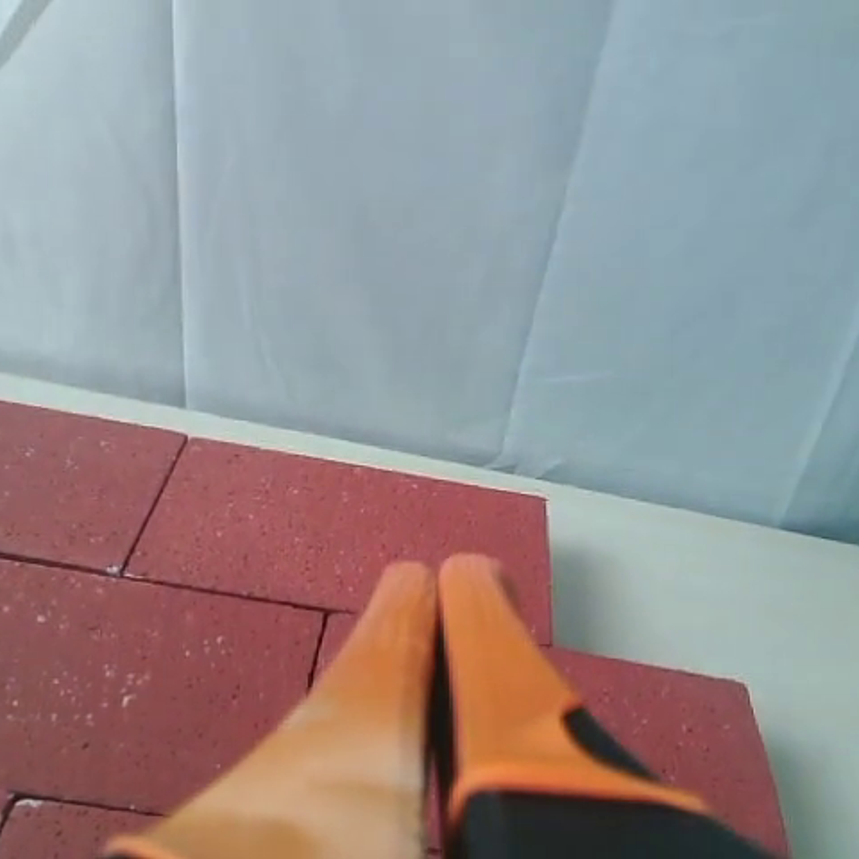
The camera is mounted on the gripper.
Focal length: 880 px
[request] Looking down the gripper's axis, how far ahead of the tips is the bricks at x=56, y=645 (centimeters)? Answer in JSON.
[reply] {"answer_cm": 26.7}
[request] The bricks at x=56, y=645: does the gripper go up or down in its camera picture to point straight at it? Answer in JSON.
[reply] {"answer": "down"}
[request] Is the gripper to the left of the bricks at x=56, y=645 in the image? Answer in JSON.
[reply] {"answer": false}
